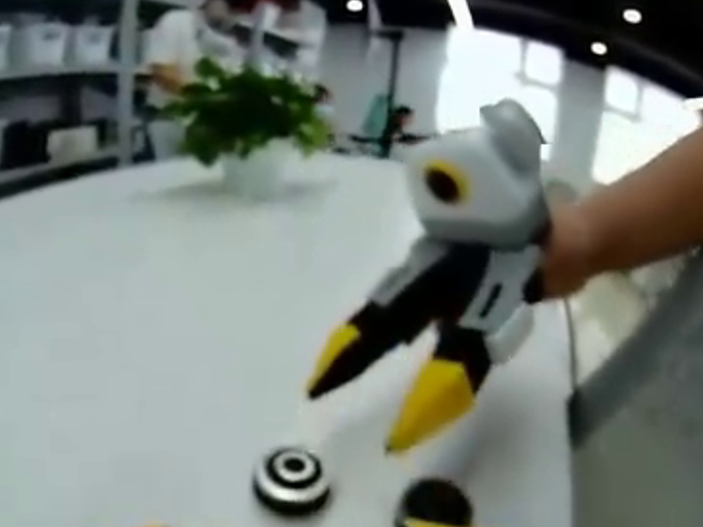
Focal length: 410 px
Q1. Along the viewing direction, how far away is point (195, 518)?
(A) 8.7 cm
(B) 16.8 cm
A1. B

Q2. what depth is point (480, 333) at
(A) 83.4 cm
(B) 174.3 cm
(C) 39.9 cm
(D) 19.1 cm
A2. D

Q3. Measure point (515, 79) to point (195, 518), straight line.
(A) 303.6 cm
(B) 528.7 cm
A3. B

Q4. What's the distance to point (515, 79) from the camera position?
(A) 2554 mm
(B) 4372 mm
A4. B

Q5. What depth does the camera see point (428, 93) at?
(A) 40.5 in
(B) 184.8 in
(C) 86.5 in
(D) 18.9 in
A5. B

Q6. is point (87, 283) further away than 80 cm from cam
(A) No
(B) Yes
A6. A

